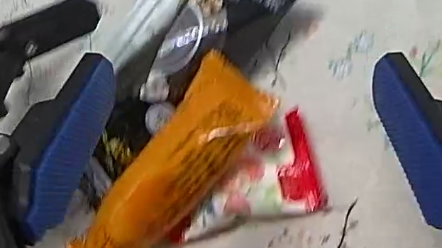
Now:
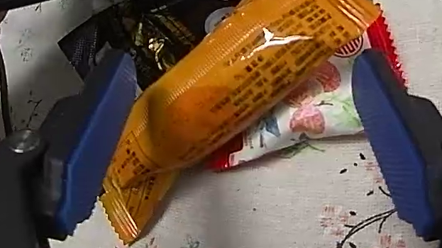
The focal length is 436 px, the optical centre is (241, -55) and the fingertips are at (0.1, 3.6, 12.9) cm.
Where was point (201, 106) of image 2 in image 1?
[155, 191]
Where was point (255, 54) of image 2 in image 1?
[190, 147]
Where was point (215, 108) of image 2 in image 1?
[165, 192]
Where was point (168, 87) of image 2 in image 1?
[130, 179]
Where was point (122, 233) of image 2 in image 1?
out of view
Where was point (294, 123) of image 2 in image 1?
[227, 207]
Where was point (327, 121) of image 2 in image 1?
[253, 206]
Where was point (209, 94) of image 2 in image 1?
[160, 181]
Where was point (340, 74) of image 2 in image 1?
[263, 167]
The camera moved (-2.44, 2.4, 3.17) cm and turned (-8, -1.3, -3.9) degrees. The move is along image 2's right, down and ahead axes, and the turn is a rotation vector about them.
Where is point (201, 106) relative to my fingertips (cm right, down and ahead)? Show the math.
Match in image 1: (155, 191)
Lens distortion: too large to triangulate
Estimated depth ≈ 12.6 cm
Right of the camera ≈ -1.2 cm
Down from the camera ≈ 4.9 cm
Offset = (right, down, depth) - fingertips = (-1.2, 4.9, 12.6) - (0.1, 3.6, 12.9) = (-1.3, 1.3, -0.3) cm
Between the fingers? maybe
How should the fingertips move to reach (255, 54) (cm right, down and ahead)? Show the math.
Match in image 1: (190, 147)
Lens distortion: too large to triangulate
Estimated depth ≈ 12.7 cm
Right of the camera = (x - centre x) * depth / focal length = (255 - 241) * 12.7 / 436 = 0.4 cm
Down from the camera = (y - centre y) * depth / focal length = (54 - (-55)) * 12.7 / 436 = 3.2 cm
Offset = (right, down, depth) - fingertips = (0.4, 3.2, 12.7) - (0.1, 3.6, 12.9) = (0.3, -0.4, -0.2) cm
Between the fingers? yes
